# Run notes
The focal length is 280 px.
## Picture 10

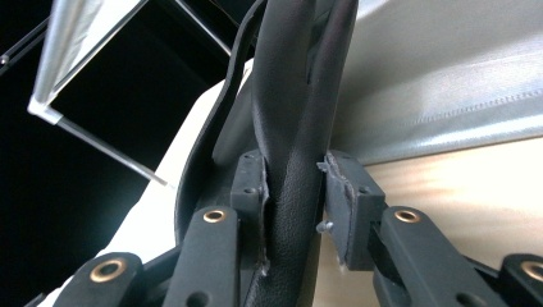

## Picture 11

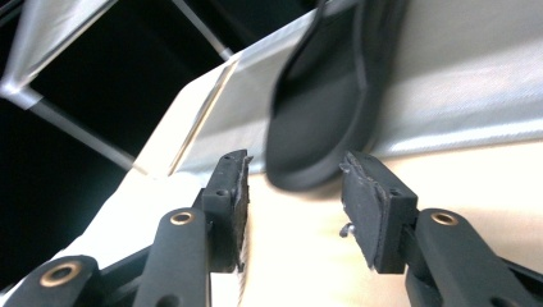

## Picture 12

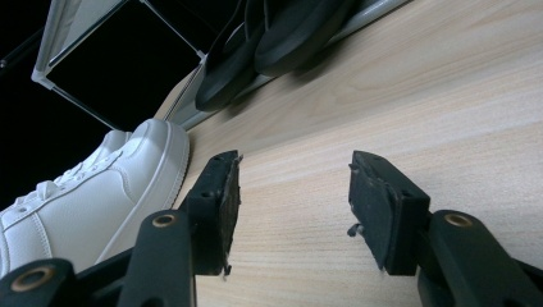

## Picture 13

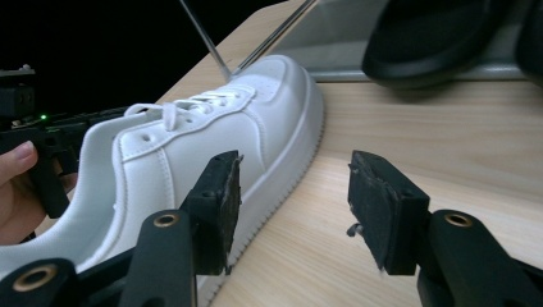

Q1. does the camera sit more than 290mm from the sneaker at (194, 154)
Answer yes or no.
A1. no

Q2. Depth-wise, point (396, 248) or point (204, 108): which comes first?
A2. point (396, 248)

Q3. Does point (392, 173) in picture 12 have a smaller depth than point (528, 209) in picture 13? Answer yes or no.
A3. yes

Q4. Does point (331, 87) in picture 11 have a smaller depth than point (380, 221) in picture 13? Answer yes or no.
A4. no

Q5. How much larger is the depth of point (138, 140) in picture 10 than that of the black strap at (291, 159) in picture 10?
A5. 1143mm

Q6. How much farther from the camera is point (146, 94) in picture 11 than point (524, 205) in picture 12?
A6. 1254mm

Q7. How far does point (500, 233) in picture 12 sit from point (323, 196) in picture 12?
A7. 73mm

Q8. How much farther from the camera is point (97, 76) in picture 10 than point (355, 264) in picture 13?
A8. 1016mm

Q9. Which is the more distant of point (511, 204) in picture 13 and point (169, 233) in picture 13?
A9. point (511, 204) in picture 13

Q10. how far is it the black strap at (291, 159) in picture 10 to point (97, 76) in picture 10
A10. 1345mm

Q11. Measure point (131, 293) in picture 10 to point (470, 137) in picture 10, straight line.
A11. 166mm

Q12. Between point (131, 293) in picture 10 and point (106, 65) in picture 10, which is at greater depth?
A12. point (106, 65) in picture 10

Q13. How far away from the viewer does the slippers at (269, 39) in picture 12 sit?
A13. 233mm

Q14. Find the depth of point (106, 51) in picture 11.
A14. 1223mm

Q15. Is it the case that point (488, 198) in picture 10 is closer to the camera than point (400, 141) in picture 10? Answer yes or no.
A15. yes

